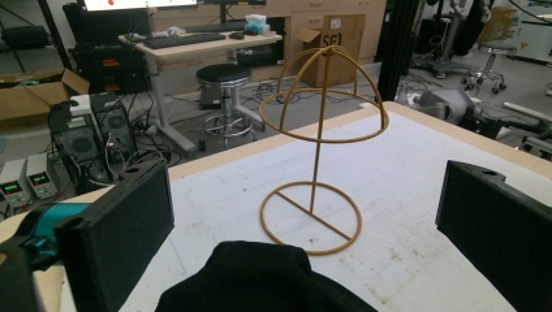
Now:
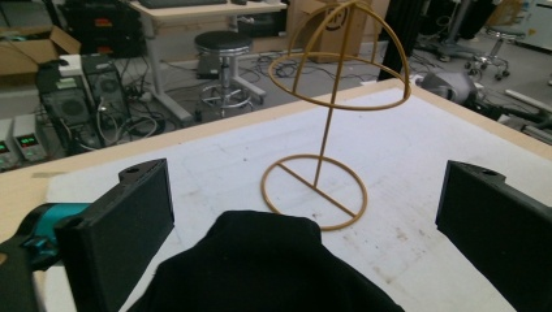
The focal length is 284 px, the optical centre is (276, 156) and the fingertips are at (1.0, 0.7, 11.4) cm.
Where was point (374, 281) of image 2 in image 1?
[369, 302]
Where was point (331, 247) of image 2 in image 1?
[327, 271]
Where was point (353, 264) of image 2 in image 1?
[349, 286]
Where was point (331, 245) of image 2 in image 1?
[328, 268]
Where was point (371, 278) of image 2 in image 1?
[366, 300]
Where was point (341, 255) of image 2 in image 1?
[338, 278]
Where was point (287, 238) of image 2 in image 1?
[271, 267]
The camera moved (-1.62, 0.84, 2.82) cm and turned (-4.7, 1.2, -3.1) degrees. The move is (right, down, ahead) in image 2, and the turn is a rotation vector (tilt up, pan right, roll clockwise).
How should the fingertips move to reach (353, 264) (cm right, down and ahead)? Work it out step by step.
Match in image 1: (349, 286)
Lens distortion: small
Without the rotation = (349, 286) rotated by (4.7, -1.2, 3.1) degrees = (334, 262)
Shift in x = 334 - 353 = -19 px
Pixels from centre = 334 - 276 = 58 px
Depth = (focal length * move right - pixels from centre * move ahead) / shift = (284 * (-1.62) - 58 * 2.82) / (-19) = (-460.08 - 163.56) / (-19) = -623.64 / (-19) = 32.8 cm
Right of the camera ~ 9.0 cm
Down from the camera ~ 12.7 cm
Offset = (right, down, depth) - fingertips = (9.0, 12.7, 32.8) - (1.0, 0.7, 11.4) = (8.0, 12.0, 21.4) cm
Between the fingers? no
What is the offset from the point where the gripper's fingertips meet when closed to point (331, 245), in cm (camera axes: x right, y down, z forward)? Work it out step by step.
Match in image 1: (328, 268)
Lens distortion: small
Without the rotation = (328, 268) rotated by (4.7, -1.2, 3.1) degrees = (315, 244)
Shift in x = 315 - 331 = -16 px
Pixels from centre = 315 - 276 = 39 px
Depth = (focal length * move right - pixels from centre * move ahead) / shift = (284 * (-1.62) - 39 * 2.82) / (-16) = (-460.08 - 109.98) / (-16) = -570.06 / (-16) = 35.6 cm
Right of the camera = (x - centre x) * depth / focal length = (331 - 276) * 35.6 / 284 = 6.9 cm
Down from the camera = (y - centre y) * depth / focal length = (245 - 156) * 35.6 / 284 = 11.2 cm
Offset = (right, down, depth) - fingertips = (6.9, 11.2, 35.6) - (1.0, 0.7, 11.4) = (5.9, 10.5, 24.2) cm
Between the fingers? no
